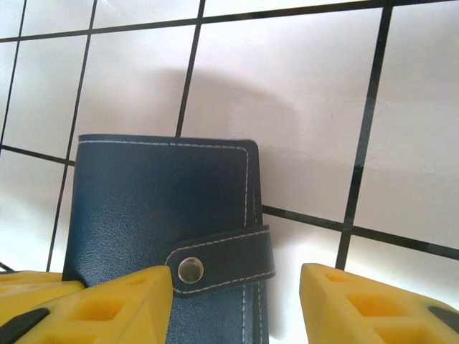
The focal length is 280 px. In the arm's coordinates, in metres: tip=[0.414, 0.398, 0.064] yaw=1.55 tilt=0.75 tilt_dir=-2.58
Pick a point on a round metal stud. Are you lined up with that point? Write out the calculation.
Round metal stud: at (190, 268)
Spot straight below the gripper: (248, 273)
Error right in the image: about -0.017 m
Error up in the image: about 0.003 m
Image right, in the arm's axes = (cos(yaw), sin(yaw)) = (cos(1.55), sin(1.55)) = (0.021, 1.000)
Image up, in the arm's axes = (-sin(yaw), cos(yaw)) = (-1.000, 0.021)
Move = error right * image right + error up * image up = -0.017 * (0.021, 1.000) + 0.003 * (-1.000, 0.021) = (-0.003, -0.017) m
Target = tip + move = (0.414, 0.398) + (-0.003, -0.017) = (0.411, 0.381) m
Distance to move = sqrt((-0.003)^2 + (-0.017)^2) = 0.017 m
Lined up (within 0.02 m)? 0.017 < 0.02, so yes
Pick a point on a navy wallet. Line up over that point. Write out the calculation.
Navy wallet: at (158, 201)
Spot straight below the gripper: (248, 273)
Error right in the image: about -0.031 m
Error up in the image: about 0.026 m
Image right, in the arm's axes = (cos(yaw), sin(yaw)) = (cos(1.55), sin(1.55)) = (0.021, 1.000)
Image up, in the arm's axes = (-sin(yaw), cos(yaw)) = (-1.000, 0.021)
Move = error right * image right + error up * image up = -0.031 * (0.021, 1.000) + 0.026 * (-1.000, 0.021) = (-0.027, -0.030) m
Target = tip + move = (0.414, 0.398) + (-0.027, -0.030) = (0.387, 0.368) m
Distance to move = sqrt((-0.027)^2 + (-0.030)^2) = 0.040 m
Lined up before moving (within 0.02 m)? 0.040 >= 0.02, so no
